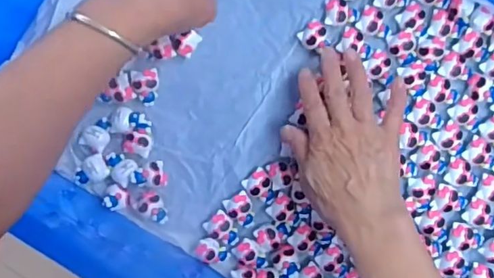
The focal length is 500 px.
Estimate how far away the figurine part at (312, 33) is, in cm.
47.8
